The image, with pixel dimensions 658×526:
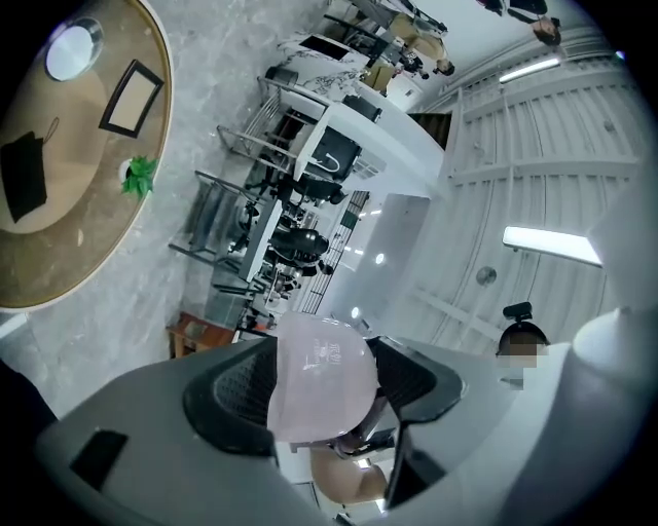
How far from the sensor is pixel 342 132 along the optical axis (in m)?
1.587

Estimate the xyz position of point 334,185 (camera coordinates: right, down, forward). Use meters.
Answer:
(0.071, -1.032, 1.935)

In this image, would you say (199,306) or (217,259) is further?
(199,306)

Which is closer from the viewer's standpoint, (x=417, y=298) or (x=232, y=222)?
(x=232, y=222)

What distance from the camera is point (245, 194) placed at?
1251 millimetres

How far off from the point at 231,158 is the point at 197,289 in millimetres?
1513

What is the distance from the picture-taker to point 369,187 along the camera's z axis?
4587 millimetres

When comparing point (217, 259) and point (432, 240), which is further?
point (432, 240)

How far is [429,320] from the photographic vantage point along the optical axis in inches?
71.89

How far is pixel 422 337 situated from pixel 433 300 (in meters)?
0.573

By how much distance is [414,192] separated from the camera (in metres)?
3.670

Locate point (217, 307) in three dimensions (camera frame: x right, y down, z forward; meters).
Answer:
(-1.756, 0.701, 2.100)

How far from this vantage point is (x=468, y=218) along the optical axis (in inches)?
68.67

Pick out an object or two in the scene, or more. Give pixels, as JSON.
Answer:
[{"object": "round wooden table", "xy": [94, 237]}]

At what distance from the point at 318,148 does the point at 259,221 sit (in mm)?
1270

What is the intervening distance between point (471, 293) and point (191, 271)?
323.0 cm

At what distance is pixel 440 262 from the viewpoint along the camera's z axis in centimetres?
199.5

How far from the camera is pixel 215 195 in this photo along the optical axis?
1.194 m
